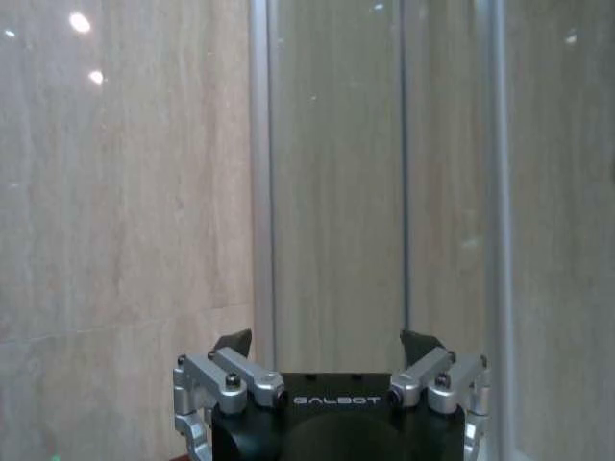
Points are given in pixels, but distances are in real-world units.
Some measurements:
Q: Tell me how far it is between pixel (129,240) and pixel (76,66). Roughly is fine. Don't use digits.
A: twenty-three centimetres
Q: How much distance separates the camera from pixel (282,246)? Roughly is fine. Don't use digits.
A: sixty-three centimetres
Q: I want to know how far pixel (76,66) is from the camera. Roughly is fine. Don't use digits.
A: fifty-two centimetres
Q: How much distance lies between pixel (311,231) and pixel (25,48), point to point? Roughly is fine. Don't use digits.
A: fifty centimetres
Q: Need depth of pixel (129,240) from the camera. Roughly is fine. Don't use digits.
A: fifty-six centimetres
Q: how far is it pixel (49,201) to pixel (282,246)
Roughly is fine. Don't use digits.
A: thirty-nine centimetres
